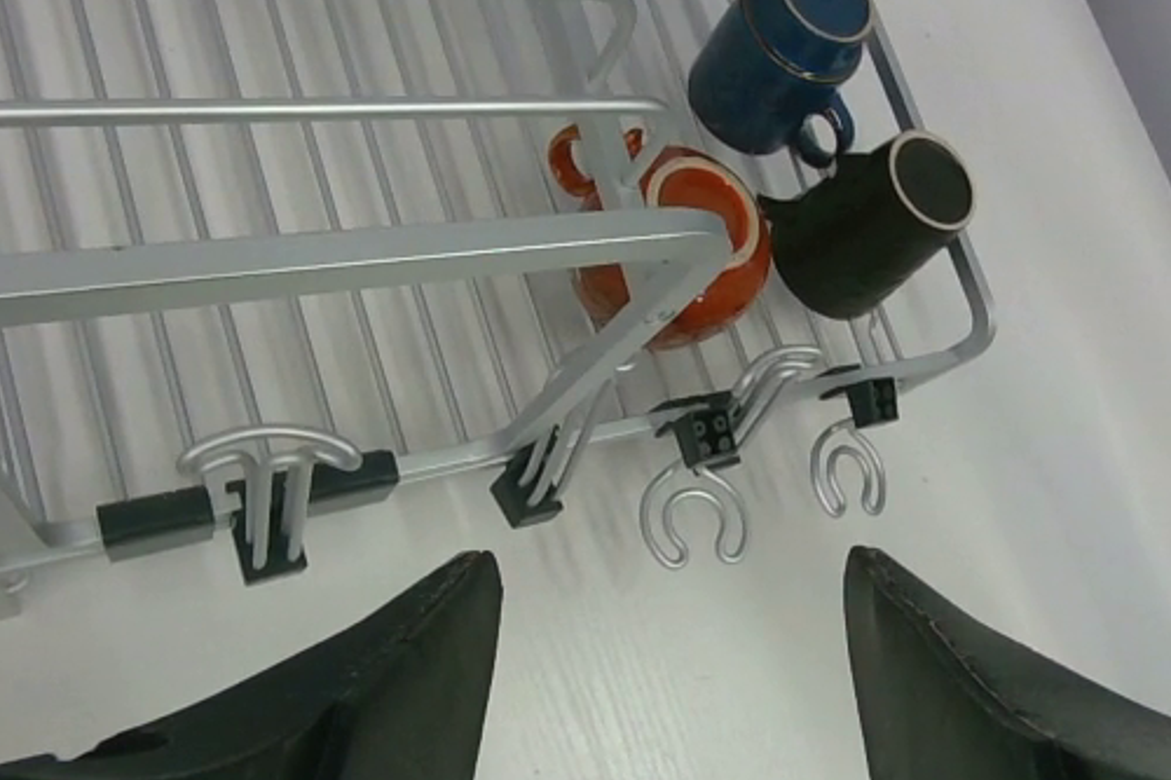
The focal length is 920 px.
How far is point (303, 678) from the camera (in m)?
0.092
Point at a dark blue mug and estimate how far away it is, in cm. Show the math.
Location: (769, 73)
Edges: (709, 41), (859, 65)
Apparent span = √((859 − 709)² + (65 − 41)²) = 152 px
Physical span ≈ 7.1 cm
Distance from the camera = focal length × physical span / apparent span = 920 × 7.1 / 152 = 43.0 cm
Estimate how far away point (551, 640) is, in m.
0.394
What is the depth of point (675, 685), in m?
0.414
